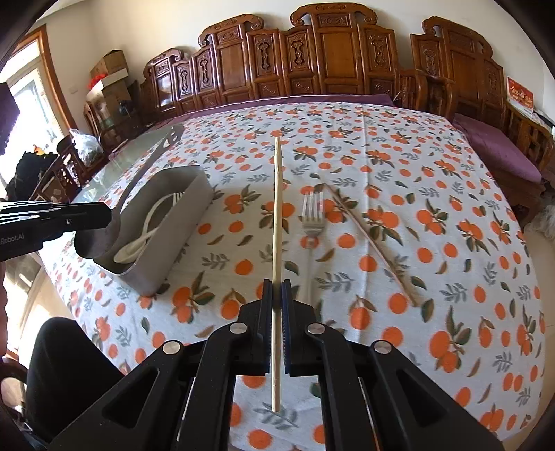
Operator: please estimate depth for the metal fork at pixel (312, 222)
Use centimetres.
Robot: Approximately 26 centimetres.
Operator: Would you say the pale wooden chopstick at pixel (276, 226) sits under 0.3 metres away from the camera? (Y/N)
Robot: Y
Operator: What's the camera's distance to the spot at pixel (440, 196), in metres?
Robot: Somewhere near 0.25 metres.
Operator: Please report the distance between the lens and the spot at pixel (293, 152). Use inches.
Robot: Roughly 15 inches.
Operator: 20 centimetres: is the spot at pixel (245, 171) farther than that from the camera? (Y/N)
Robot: Y
